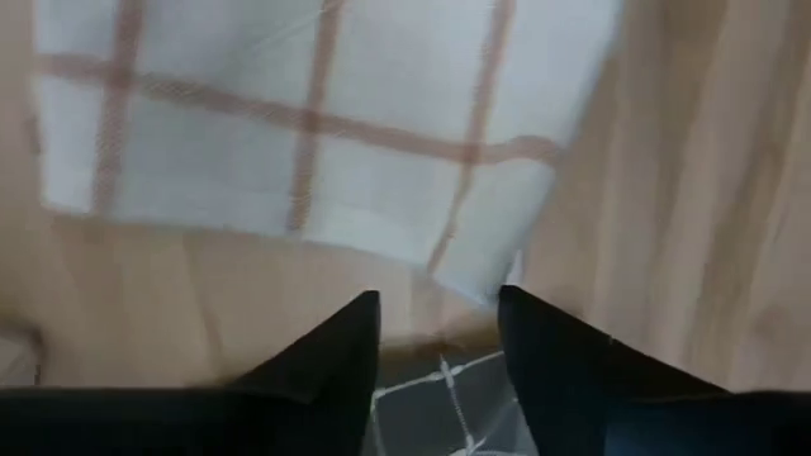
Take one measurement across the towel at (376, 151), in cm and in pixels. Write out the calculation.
True size ≈ 19.3 cm
Opposite edges: (43, 151), (561, 151)
Size in pixels = 561 - 43 = 518 px
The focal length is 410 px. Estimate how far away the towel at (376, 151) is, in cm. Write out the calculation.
Distance = focal length · true size / size in pixels = 410 · 19.3 / 518 = 15.3 cm
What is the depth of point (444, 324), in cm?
18.8
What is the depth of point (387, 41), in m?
0.148
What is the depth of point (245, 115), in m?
0.148
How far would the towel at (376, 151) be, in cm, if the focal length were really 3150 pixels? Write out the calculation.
Distance = focal length · true size / size in pixels = 3150 · 19.3 / 518 = 117.4 cm
